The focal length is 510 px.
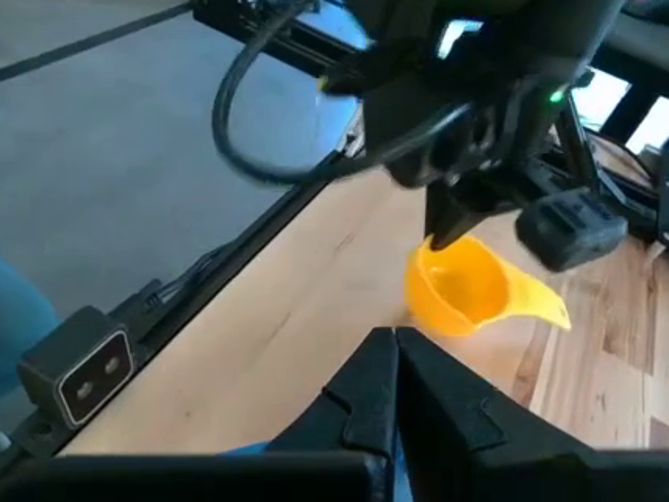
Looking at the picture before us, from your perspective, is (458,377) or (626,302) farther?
(626,302)

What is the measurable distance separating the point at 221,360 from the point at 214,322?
0.030m

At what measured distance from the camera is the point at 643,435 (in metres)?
0.356

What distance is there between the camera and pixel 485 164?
0.909 feet

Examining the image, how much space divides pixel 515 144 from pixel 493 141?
0.067ft

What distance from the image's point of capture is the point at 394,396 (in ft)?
0.246

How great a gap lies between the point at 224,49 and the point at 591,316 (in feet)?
7.044

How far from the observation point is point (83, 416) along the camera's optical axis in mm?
270

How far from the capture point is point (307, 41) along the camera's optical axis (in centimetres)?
62.0

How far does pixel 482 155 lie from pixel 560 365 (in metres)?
0.211

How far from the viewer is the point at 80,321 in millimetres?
266

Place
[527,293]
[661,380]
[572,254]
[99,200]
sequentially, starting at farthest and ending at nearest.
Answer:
[99,200], [661,380], [527,293], [572,254]

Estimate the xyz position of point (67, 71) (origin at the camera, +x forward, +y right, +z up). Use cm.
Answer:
(188.4, -96.4, 65.1)

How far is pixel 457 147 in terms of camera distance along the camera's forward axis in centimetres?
24.3

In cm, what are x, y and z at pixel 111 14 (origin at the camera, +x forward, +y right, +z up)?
(224.8, -96.1, 102.1)

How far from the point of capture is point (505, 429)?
0.063m

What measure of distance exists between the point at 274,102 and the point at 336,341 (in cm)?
176.7

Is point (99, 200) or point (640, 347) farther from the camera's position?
point (99, 200)

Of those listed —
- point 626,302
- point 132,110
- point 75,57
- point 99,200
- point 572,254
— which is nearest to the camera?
point 572,254

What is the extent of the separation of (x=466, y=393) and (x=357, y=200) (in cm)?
39.8

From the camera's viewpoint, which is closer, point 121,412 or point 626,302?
point 121,412

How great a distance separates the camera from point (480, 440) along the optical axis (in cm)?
6.1

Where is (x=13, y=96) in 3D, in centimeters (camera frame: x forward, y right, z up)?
(173.1, -106.6, 51.4)
